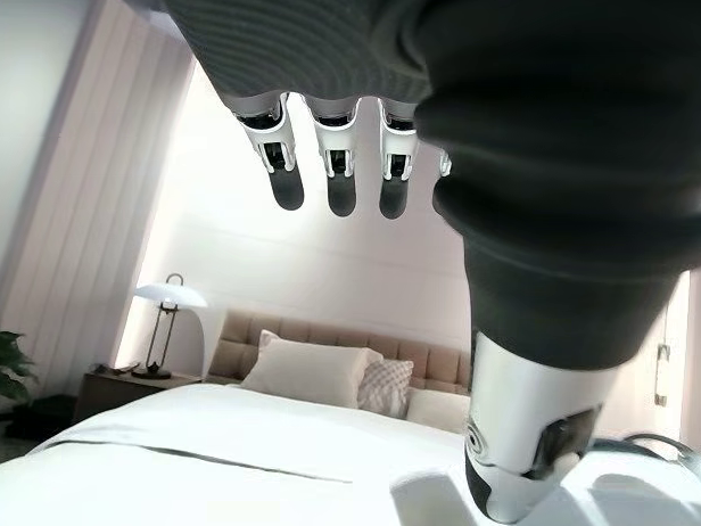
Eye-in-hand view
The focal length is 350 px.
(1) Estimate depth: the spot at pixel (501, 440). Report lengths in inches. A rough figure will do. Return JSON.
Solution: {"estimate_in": 3}
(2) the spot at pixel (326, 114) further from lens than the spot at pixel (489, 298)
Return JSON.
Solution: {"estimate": true}
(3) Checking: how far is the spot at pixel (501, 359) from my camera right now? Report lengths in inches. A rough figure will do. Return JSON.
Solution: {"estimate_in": 3}
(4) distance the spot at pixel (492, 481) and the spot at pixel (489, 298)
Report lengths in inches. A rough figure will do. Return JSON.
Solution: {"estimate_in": 2}
